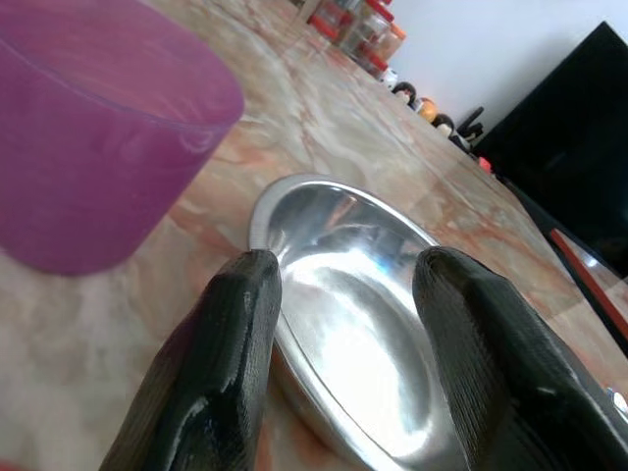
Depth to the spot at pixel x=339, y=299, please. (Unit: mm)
Roughly 221 millimeters
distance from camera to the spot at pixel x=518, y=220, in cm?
Roughly 75.8 centimeters
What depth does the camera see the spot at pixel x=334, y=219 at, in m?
Roughly 0.234 meters
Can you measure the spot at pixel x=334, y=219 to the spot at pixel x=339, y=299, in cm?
Roughly 4.7 centimeters
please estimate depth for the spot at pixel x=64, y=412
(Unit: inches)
Roughly 4.6 inches
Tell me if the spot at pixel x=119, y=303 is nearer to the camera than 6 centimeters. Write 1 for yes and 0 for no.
0
